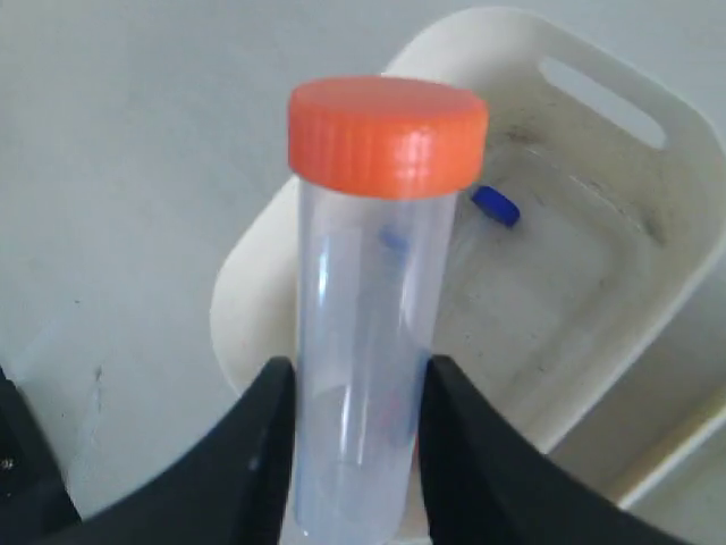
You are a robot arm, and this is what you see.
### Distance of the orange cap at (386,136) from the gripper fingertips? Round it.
~6 cm

